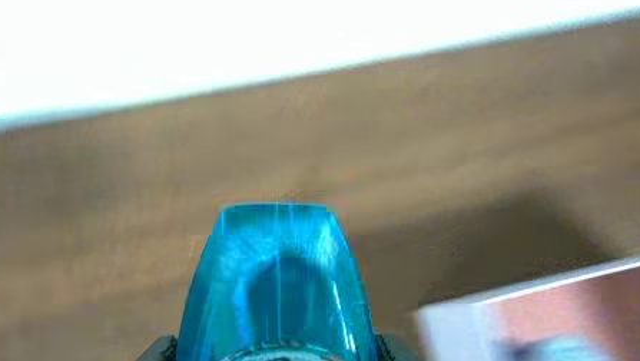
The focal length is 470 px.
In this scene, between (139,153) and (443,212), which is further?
(443,212)

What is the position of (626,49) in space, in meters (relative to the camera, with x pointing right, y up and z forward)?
(0.303, 0.130, 0.489)

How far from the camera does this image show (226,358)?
0.245 ft

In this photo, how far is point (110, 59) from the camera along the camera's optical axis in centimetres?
31.8

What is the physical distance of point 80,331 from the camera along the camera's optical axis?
0.31m

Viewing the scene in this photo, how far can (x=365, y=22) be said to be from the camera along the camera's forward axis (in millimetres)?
377

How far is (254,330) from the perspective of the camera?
0.08 meters

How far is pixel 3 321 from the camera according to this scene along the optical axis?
30.2 centimetres

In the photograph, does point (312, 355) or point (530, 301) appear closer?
point (312, 355)

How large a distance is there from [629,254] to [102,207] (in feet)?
1.43

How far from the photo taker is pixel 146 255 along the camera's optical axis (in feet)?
1.10

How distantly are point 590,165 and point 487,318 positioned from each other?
0.24 metres

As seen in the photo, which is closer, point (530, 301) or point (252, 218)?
point (252, 218)

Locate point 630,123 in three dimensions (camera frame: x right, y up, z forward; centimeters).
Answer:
(29.0, 5.3, 45.9)

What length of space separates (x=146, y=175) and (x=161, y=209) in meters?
0.03

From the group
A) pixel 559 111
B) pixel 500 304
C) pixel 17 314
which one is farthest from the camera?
pixel 559 111

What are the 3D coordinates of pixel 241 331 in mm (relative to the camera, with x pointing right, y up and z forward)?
(-14, -26, 79)

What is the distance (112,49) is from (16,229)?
15.0 centimetres

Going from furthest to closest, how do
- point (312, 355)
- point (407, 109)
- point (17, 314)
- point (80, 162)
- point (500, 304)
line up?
point (407, 109) > point (500, 304) > point (80, 162) > point (17, 314) > point (312, 355)

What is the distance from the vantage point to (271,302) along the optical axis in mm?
82

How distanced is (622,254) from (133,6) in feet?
1.41

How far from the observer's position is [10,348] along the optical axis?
0.976ft

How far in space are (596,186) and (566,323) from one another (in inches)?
4.99
